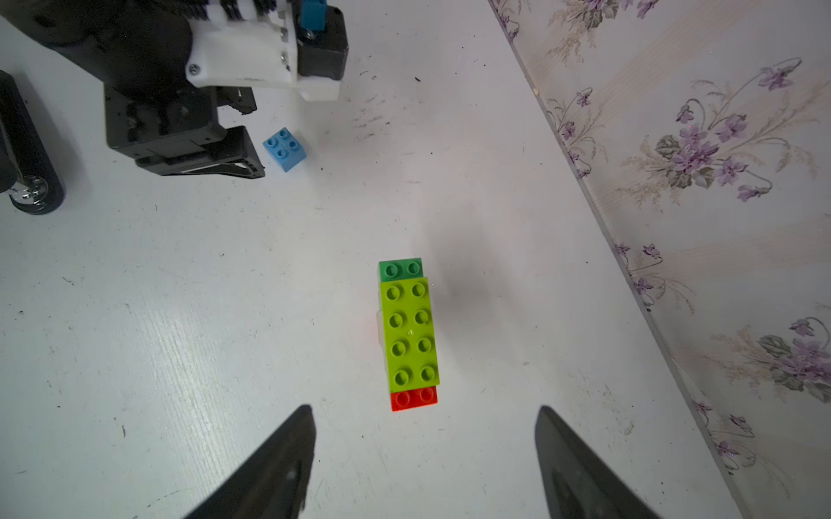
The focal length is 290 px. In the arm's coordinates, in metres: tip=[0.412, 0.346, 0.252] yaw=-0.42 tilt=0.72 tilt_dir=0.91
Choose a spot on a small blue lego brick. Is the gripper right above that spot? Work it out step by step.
Small blue lego brick: at (284, 148)
Where the gripper would land: (391, 381)
Gap right in the picture ≈ -0.115 m
Gap up in the picture ≈ 0.216 m
Picture right, in the arm's axes = (cos(yaw), sin(yaw)) = (cos(-0.42), sin(-0.42)) = (0.913, -0.408)
Picture up, in the arm's axes = (-sin(yaw), cos(yaw)) = (0.408, 0.913)
Move = gap right · picture right + gap up · picture up = -0.115 · (0.913, -0.408) + 0.216 · (0.408, 0.913) = (-0.017, 0.244) m
Target = tip + move = (0.412, 0.346) + (-0.017, 0.244) = (0.395, 0.590) m
Length of the move = √((-0.017)² + 0.244²) = 0.245 m
Lined up (within 0.02 m)? 0.245 ≥ 0.02, so no
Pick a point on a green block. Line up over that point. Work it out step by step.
Green block: at (411, 355)
Where the gripper would land: (391, 381)
Gap right in the picture ≈ 0.011 m
Gap up in the picture ≈ 0.014 m
Picture right, in the arm's axes = (cos(yaw), sin(yaw)) = (cos(-0.42), sin(-0.42)) = (0.913, -0.408)
Picture up, in the arm's axes = (-sin(yaw), cos(yaw)) = (0.408, 0.913)
Move = gap right · picture right + gap up · picture up = 0.011 · (0.913, -0.408) + 0.014 · (0.408, 0.913) = (0.016, 0.008) m
Target = tip + move = (0.412, 0.346) + (0.016, 0.008) = (0.428, 0.354) m
Length of the move = √(0.016² + 0.008²) = 0.018 m
Already lined up (within 0.02 m)? 0.018 < 0.02, so yes
